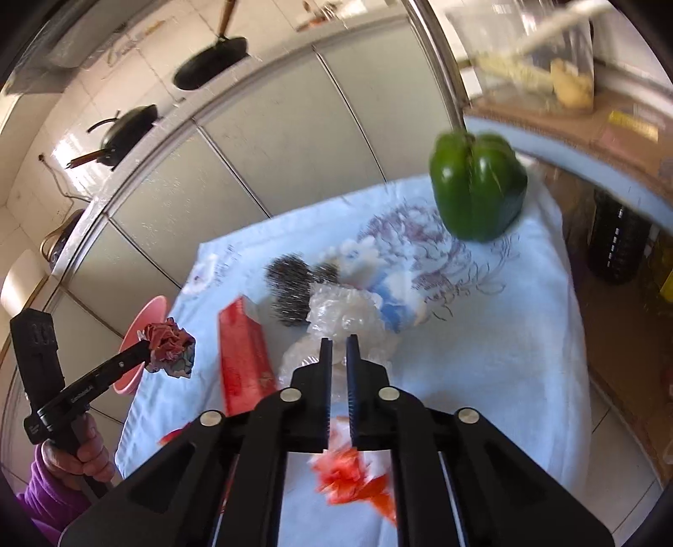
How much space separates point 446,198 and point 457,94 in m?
0.262

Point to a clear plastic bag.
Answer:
[337, 312]

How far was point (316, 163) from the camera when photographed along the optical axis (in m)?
0.730

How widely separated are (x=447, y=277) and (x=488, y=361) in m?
0.076

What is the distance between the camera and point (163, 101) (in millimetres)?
785

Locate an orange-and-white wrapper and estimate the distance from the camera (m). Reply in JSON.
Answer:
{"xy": [349, 476], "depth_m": 0.099}

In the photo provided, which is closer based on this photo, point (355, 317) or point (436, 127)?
point (355, 317)

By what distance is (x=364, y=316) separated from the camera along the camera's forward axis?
0.472 ft

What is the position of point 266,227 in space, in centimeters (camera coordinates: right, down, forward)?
(-10.2, -7.3, 36.1)

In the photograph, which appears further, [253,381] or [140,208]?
[140,208]

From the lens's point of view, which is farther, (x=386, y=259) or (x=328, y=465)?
(x=386, y=259)

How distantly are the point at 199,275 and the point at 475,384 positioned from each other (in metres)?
0.424

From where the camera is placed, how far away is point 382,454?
10.0 cm

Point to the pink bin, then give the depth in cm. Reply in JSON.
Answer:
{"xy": [150, 313], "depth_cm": 46.2}

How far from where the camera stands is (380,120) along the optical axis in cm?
71.4

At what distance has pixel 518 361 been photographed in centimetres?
12.4

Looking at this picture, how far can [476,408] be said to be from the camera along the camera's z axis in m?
0.122

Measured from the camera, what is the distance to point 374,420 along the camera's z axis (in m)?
0.070

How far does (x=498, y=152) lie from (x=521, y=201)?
50mm

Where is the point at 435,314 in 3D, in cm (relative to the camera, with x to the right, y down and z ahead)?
(7.1, 2.7, 17.6)
